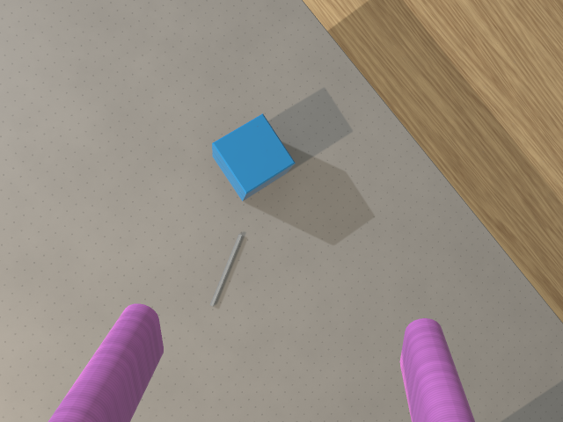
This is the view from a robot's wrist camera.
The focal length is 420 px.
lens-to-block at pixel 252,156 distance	38.6 cm
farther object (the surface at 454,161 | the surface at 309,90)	the surface at 454,161
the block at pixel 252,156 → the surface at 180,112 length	10.5 cm
